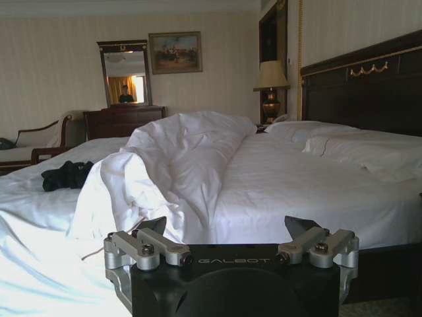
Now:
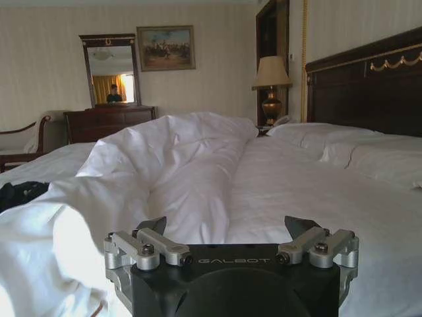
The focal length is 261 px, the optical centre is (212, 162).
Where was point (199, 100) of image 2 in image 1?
[206, 100]
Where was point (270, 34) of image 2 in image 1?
[271, 38]
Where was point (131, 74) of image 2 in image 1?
[141, 75]
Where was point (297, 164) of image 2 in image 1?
[283, 154]
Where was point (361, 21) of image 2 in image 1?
[344, 33]
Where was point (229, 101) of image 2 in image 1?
[233, 101]
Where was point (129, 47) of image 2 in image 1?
[142, 52]
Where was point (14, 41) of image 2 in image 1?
[39, 48]
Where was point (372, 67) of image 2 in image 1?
[352, 73]
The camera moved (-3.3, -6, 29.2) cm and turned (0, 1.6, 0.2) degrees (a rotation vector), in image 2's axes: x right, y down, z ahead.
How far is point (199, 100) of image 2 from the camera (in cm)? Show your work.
Match in image 1: (206, 100)
Lens distortion: small
Corrected for the turn = (206, 100) rotated by (0, -1.6, -0.2) degrees = (198, 100)
Shift in x = 198 − 199 = -1 px, too small to triangulate
Depth by eye ≈ 387.4 cm
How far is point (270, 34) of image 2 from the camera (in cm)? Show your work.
Match in image 1: (271, 38)
Lens distortion: small
Corrected for the turn = (271, 38) rotated by (0, -1.6, -0.2) degrees = (263, 39)
Shift in x = 263 − 270 = -7 px, too small to triangulate
Depth by eye ≈ 352.1 cm
